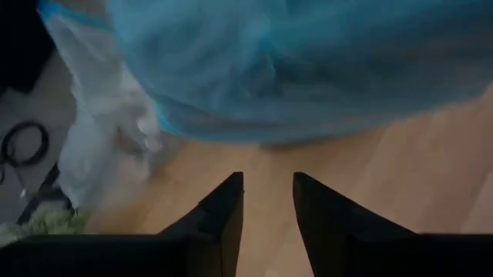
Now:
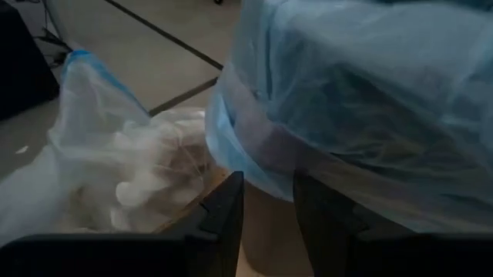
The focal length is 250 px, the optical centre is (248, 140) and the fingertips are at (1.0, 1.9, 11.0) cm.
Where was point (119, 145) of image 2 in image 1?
[125, 86]
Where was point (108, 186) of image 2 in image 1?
[132, 122]
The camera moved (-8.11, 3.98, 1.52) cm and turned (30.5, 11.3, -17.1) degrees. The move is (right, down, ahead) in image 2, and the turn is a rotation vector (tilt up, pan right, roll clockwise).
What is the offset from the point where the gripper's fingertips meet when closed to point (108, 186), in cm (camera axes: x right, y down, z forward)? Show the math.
Match in image 1: (132, 122)
Lens distortion: small
Corrected for the turn = (132, 122) rotated by (-30.5, -11.3, 17.1) degrees = (44, 217)
Disparity in x = 44 - 108 = -64 px
Pixels from centre = 44 - 248 = -204 px
Depth = (focal length * move right - pixels from centre * move ahead) / disparity = (250 * (-8.11) - (-204) * 1.52) / (-64) = (-2027.5 - (-310.08)) / (-64) = -1717.42 / (-64) = 26.8 cm
Right of the camera = (x - centre x) * depth / focal length = (108 - 248) * 26.8 / 250 = -15.0 cm
Down from the camera = (y - centre y) * depth / focal length = (186 - 140) * 26.8 / 250 = 4.9 cm
Offset = (right, down, depth) - fingertips = (-15.0, 4.9, 26.8) - (1.0, 1.9, 11.0) = (-16.0, 3.0, 15.8) cm
Would closing now pinch that exact spot? no
